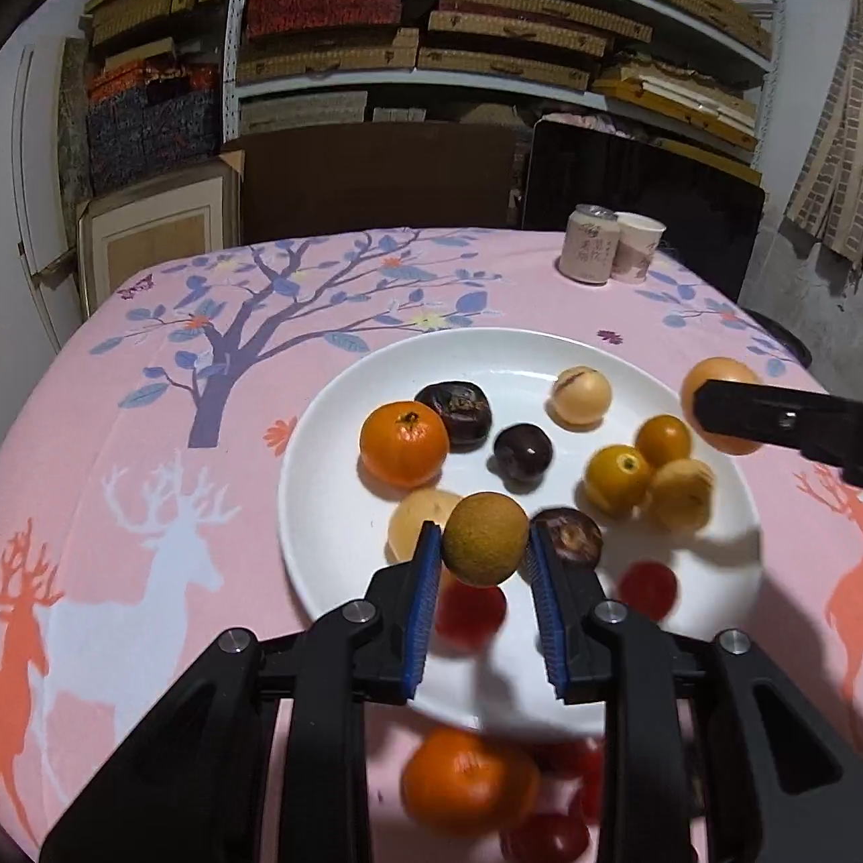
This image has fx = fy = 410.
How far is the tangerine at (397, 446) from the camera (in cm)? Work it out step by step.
Physical size ≈ 4.5 cm
Endpoints: (359, 446), (449, 446)
Size in the image = 449 - 359 = 90 px
Depth = focal length × physical size / size in the image = 410 × 4.5 / 90 = 20.5 cm
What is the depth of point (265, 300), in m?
0.36
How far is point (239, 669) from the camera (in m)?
0.06
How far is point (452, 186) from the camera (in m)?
1.09
